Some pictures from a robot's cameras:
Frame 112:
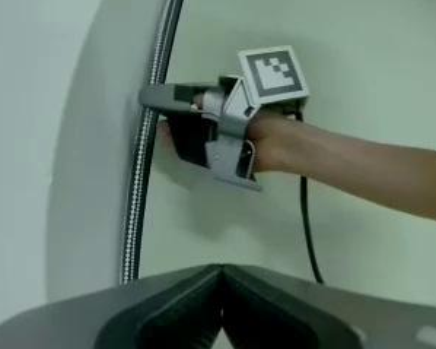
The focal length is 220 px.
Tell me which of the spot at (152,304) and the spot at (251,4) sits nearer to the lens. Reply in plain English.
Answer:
The spot at (152,304) is nearer.
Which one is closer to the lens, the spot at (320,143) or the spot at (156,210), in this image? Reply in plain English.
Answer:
The spot at (320,143) is closest.
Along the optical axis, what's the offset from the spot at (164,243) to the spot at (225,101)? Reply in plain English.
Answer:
-8.6cm.
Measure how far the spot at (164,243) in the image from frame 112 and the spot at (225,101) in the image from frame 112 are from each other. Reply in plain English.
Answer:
21.4cm
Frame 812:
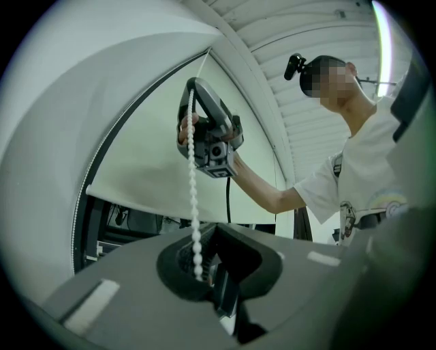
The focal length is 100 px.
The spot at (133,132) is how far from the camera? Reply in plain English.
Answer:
That's 21.1cm.
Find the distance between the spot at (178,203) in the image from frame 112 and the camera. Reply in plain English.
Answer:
Approximately 31.5cm.
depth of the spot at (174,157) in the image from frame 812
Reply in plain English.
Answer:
Maybe 29.9cm.
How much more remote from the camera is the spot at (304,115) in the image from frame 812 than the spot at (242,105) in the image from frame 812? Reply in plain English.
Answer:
28.1cm, approximately.
